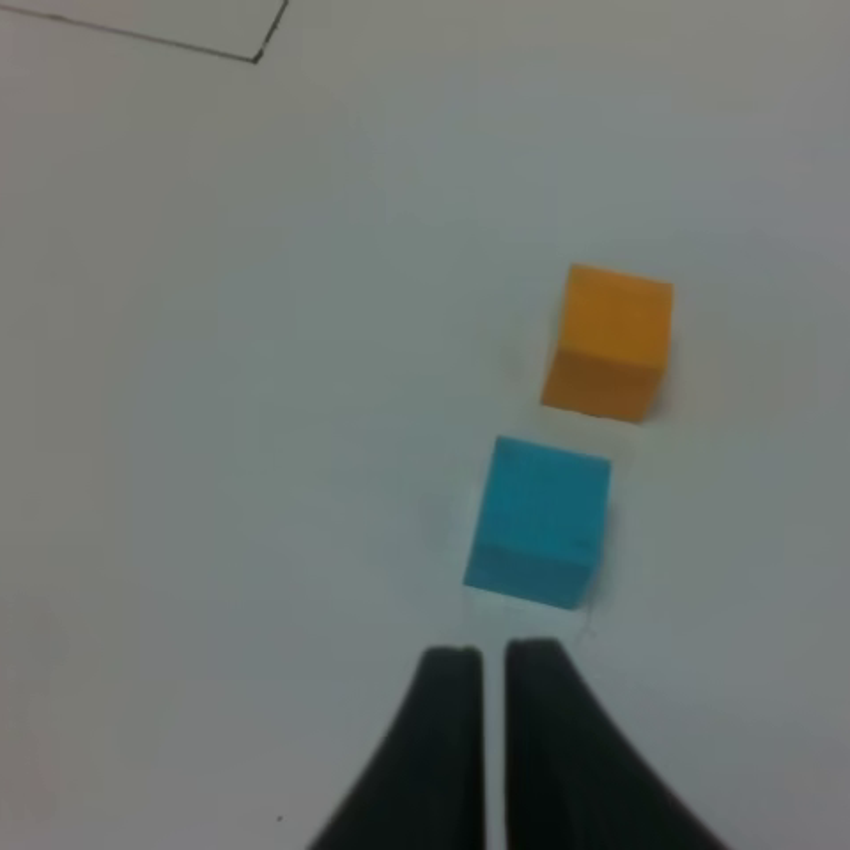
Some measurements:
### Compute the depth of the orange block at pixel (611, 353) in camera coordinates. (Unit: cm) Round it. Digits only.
38

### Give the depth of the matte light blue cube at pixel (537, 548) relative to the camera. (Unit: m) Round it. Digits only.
0.34

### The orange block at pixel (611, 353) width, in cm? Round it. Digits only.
4

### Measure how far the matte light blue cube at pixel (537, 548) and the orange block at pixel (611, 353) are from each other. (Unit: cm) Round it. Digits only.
8

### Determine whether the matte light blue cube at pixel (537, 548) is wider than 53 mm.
no

